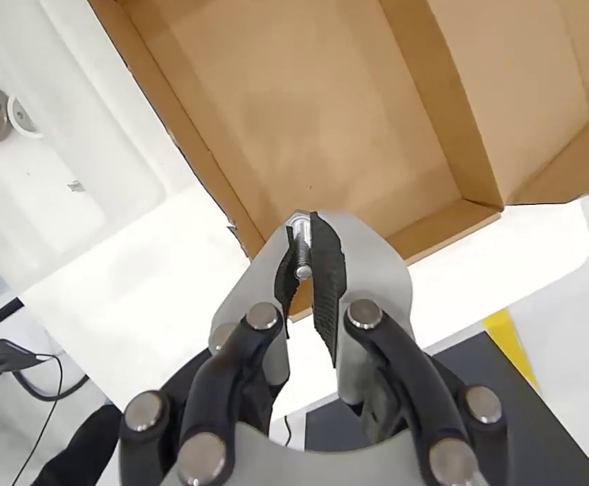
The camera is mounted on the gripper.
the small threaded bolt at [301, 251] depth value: 127 millimeters
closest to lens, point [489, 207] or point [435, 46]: point [435, 46]
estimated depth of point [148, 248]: 366 millimeters
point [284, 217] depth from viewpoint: 346 millimeters
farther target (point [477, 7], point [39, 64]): point [39, 64]
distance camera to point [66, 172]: 348 millimeters
